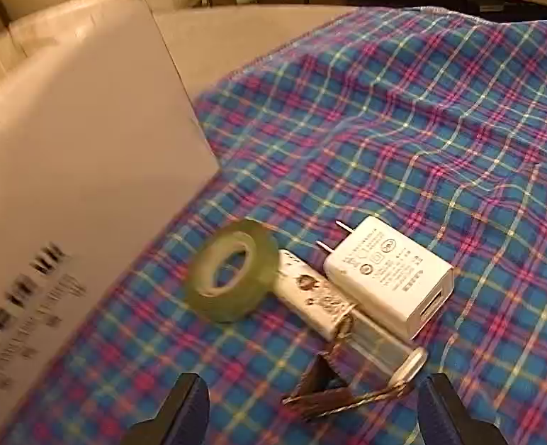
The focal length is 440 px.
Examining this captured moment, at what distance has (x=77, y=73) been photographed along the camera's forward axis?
0.170 metres

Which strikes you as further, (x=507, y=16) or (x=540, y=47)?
(x=507, y=16)

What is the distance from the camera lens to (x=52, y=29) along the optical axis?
25.3 centimetres

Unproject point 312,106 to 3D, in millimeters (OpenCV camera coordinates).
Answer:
(25, -75, 277)

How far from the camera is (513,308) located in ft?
0.495

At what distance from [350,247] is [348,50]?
0.152m

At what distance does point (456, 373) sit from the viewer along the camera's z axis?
14.0cm

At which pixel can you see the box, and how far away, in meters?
(30, 213), 0.171 meters

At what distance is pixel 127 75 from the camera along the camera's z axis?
19.1 cm

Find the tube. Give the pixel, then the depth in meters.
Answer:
[312,294], 0.175 meters

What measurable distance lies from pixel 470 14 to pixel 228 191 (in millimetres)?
1488

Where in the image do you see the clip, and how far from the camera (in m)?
[308,403], 0.148 m

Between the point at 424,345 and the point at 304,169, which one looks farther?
the point at 304,169

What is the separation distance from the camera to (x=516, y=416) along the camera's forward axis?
0.404ft

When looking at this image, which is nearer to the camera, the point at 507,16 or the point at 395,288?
the point at 395,288

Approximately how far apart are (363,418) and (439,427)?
60 millimetres

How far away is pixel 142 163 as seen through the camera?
215 mm

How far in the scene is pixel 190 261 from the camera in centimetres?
21.4

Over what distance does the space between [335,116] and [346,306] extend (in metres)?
0.144

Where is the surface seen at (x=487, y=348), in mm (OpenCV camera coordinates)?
(80, 46, 144)
